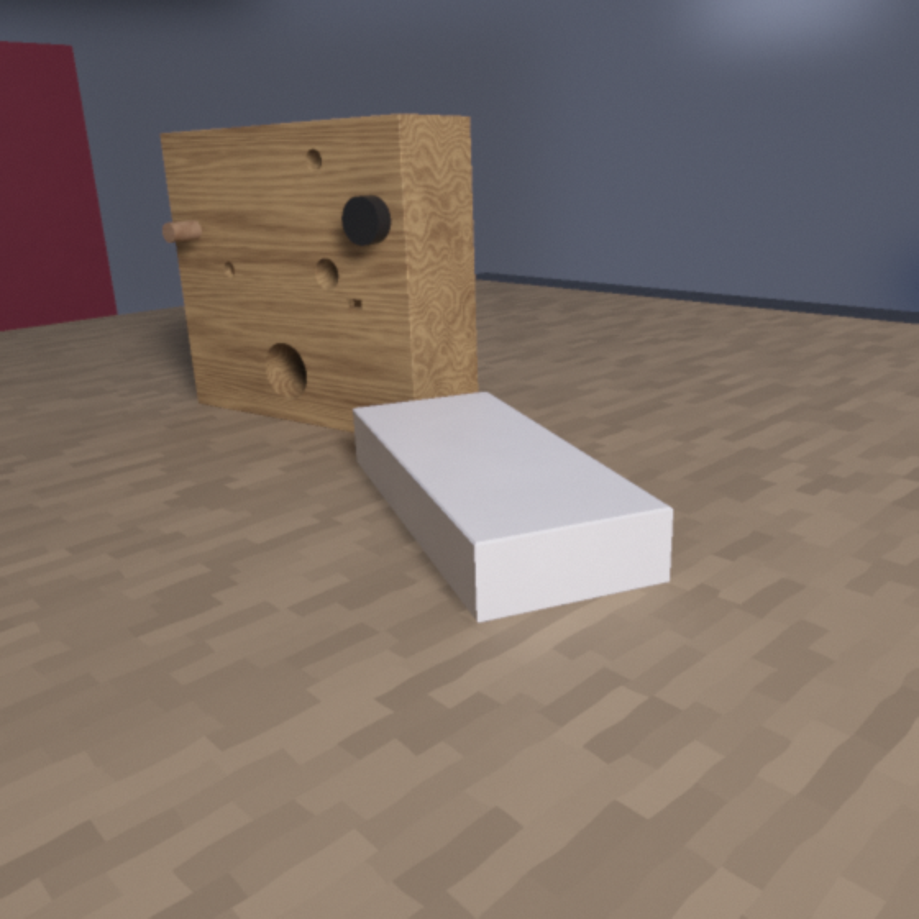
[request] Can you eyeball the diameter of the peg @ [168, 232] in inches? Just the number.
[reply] 0.5
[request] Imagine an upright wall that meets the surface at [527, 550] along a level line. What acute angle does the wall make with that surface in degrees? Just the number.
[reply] 0
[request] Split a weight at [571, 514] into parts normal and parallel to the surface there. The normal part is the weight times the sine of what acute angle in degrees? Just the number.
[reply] 90
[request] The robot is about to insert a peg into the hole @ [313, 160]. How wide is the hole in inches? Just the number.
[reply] 0.5
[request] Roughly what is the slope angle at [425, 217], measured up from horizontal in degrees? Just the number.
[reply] 90
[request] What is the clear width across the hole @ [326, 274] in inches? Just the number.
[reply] 0.7
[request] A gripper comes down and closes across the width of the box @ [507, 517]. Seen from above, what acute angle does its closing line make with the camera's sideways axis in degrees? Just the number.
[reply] 19
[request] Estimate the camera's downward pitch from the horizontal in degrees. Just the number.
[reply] 19
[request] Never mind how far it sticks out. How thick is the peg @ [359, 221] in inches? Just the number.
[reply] 1.0
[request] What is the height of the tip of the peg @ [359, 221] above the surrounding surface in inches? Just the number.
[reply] 0.4
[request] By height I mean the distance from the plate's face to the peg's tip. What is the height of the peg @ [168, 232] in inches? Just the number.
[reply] 0.8
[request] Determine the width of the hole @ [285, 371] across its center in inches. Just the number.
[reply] 1.4
